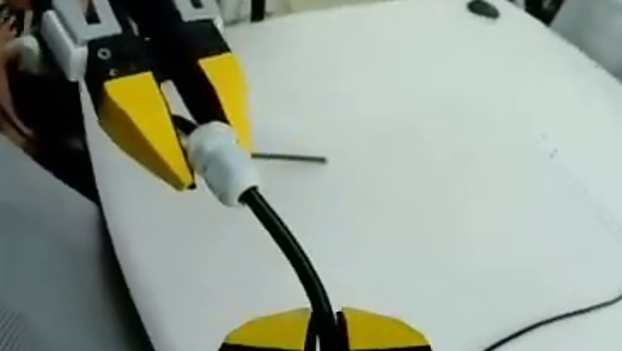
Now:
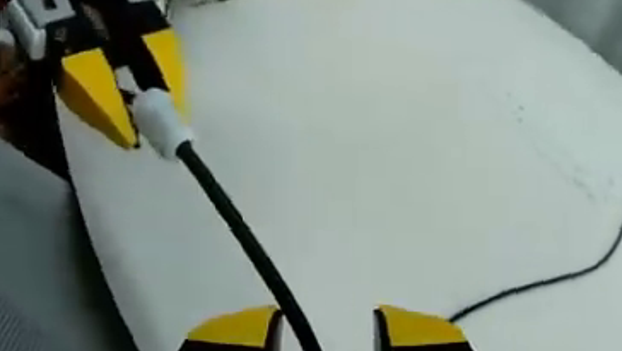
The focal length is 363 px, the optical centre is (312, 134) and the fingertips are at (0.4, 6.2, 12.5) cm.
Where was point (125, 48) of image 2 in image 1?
[178, 73]
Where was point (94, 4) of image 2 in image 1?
[143, 21]
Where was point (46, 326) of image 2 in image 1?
out of view
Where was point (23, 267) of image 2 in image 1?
[48, 295]
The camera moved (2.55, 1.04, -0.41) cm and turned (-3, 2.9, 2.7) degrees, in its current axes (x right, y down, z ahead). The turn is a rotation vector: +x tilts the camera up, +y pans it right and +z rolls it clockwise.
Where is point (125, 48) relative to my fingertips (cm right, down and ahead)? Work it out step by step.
Same point in image 1: (178, 73)
Lens distortion: too large to triangulate
Depth ~ 16.0 cm
Right of the camera ~ -9.3 cm
Down from the camera ~ -4.3 cm
From the fingertips = (right, down, depth) - fingertips = (-9.3, -4.3, 16.0) - (0.4, 6.2, 12.5) = (-9.7, -10.5, 3.5) cm
Is that point where the fingertips would close? no
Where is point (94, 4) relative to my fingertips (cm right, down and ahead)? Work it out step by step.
Same point in image 1: (143, 21)
Lens distortion: too large to triangulate
Depth ~ 16.4 cm
Right of the camera ~ -11.9 cm
Down from the camera ~ -7.2 cm
From the fingertips = (right, down, depth) - fingertips = (-11.9, -7.2, 16.4) - (0.4, 6.2, 12.5) = (-12.3, -13.4, 3.9) cm
Is that point where the fingertips would close? no
